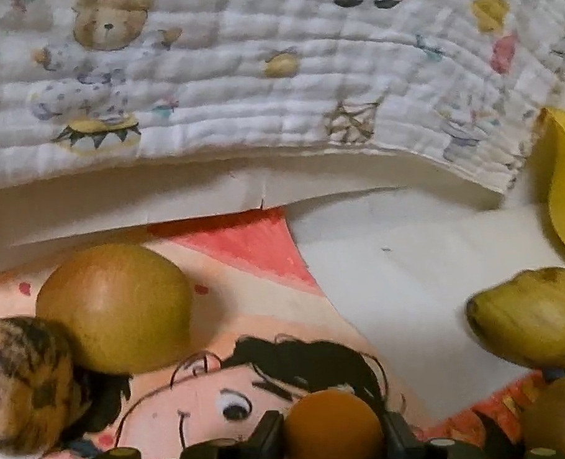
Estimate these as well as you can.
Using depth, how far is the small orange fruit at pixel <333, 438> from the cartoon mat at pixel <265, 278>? about 12.6 centimeters
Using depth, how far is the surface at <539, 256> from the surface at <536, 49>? about 15.2 centimeters
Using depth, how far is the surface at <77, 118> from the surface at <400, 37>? about 15.5 centimeters
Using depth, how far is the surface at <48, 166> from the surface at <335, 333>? about 15.1 centimeters
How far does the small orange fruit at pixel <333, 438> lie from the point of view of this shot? about 12.8 centimeters
